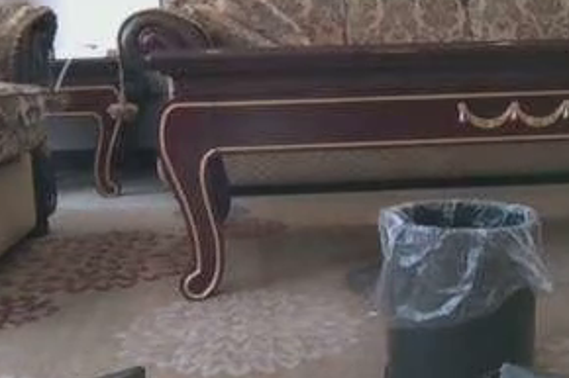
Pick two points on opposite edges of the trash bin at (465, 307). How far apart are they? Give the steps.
Real size ~ 21.4 cm
Opposite edges: (379, 307), (534, 307)
Size in pixels = 534 - 379 = 155 px
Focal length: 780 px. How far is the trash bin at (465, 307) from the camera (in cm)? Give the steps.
Distance = focal length * real size / size in pixels = 780 * 21.4 / 155 = 107.7 cm
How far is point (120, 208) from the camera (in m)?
2.61
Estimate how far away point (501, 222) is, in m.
1.20
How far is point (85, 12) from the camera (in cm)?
348.6
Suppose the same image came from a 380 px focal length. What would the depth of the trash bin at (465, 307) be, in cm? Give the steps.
Distance = focal length * real size / size in pixels = 380 * 21.4 / 155 = 52.5 cm
